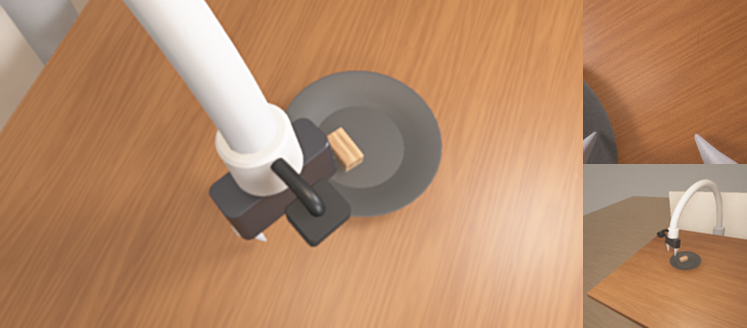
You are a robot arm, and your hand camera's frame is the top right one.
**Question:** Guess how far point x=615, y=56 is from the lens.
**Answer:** Approximately 146 mm.

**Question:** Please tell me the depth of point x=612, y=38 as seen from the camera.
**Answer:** Approximately 146 mm.

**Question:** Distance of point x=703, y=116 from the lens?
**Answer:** Approximately 150 mm.

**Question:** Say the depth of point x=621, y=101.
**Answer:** Approximately 148 mm.

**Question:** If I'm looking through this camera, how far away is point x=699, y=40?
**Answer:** Approximately 147 mm.

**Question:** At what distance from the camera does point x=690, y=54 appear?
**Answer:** Approximately 148 mm.

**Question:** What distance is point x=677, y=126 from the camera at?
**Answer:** Approximately 150 mm.

